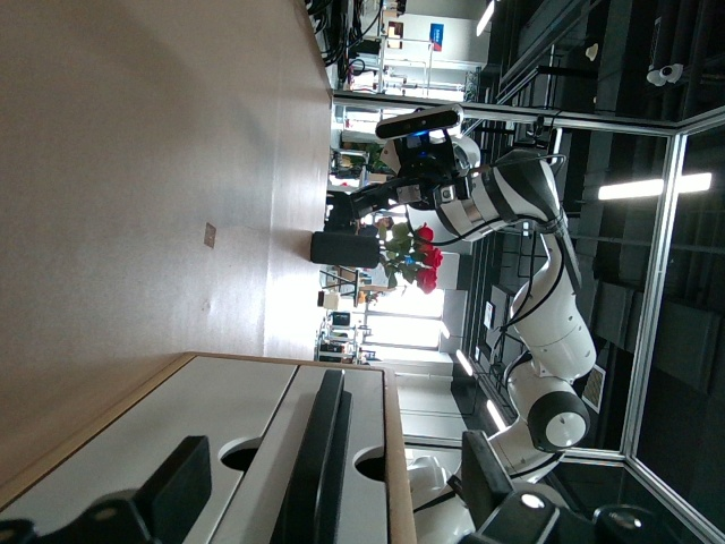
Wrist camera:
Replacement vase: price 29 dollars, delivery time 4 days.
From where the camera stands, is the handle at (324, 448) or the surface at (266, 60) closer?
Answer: the handle at (324, 448)
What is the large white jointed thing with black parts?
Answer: A robot arm
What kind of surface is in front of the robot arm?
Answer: A light wood-look tabletop
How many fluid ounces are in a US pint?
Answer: 16 fluid ounces
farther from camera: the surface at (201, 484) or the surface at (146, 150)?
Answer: the surface at (146, 150)
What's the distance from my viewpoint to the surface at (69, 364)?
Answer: ~26.6 cm
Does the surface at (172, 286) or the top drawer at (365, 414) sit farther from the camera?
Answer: the surface at (172, 286)
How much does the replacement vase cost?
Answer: The replacement vase costs 29 dollars.
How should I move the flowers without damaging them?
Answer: Hold them by their container and keep it upright so the petals don't get crushed.
